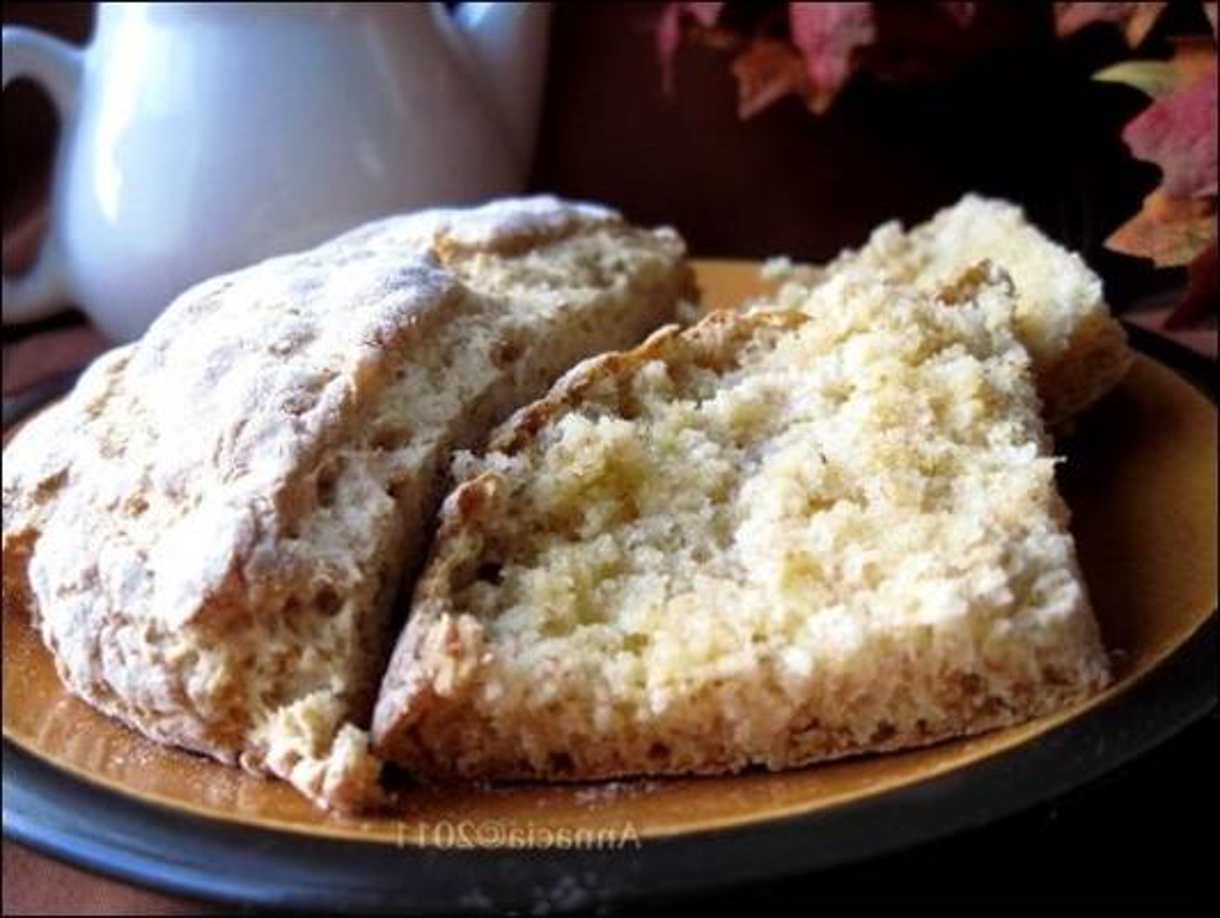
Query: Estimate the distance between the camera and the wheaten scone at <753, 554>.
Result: Looks like 30cm.
